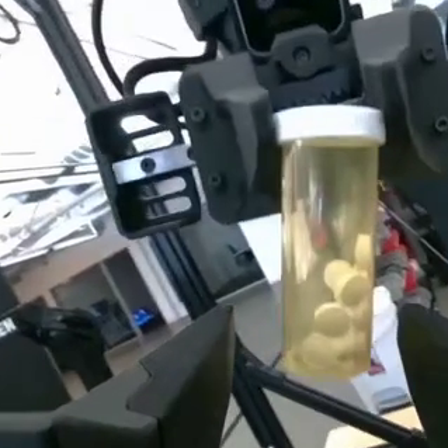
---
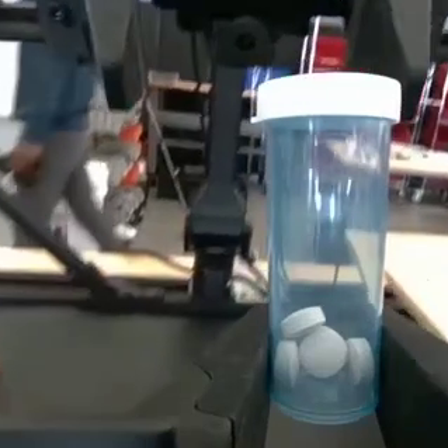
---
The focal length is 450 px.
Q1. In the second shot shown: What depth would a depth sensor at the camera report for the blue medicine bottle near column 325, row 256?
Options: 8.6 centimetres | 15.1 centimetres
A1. 8.6 centimetres

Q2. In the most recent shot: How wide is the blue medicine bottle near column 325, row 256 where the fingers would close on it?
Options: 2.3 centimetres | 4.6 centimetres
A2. 2.3 centimetres

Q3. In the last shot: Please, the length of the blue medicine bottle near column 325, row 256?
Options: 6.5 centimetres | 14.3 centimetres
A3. 6.5 centimetres

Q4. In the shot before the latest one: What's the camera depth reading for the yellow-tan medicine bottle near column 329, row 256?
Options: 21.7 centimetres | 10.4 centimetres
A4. 10.4 centimetres

